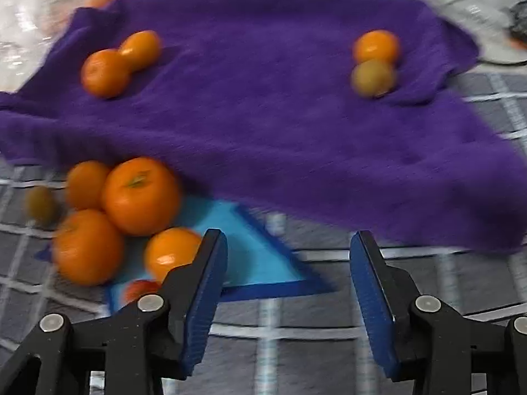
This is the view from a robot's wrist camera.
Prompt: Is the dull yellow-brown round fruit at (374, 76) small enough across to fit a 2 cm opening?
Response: no

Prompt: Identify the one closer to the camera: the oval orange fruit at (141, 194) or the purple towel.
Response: the oval orange fruit

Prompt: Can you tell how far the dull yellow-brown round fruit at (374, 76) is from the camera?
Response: roughly 21.4 cm

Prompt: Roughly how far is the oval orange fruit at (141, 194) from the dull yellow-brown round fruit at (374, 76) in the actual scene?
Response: roughly 15.7 cm

